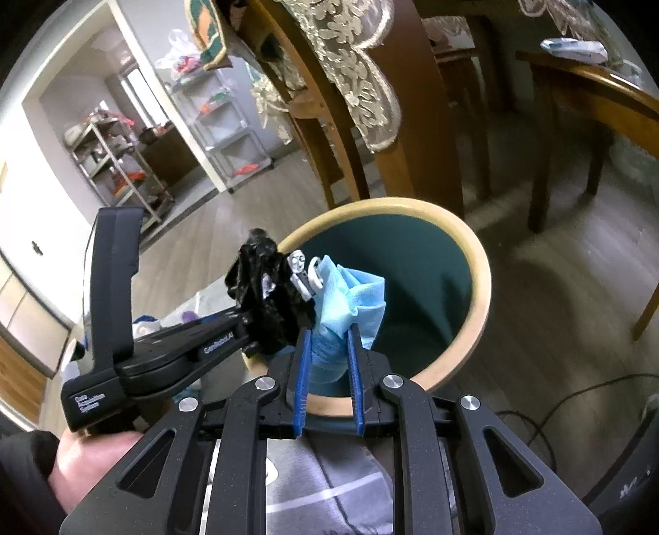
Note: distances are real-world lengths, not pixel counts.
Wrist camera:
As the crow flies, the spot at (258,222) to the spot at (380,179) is 0.531 meters.
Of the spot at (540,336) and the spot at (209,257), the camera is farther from the spot at (209,257).
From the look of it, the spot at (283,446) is 0.183 meters from the camera.
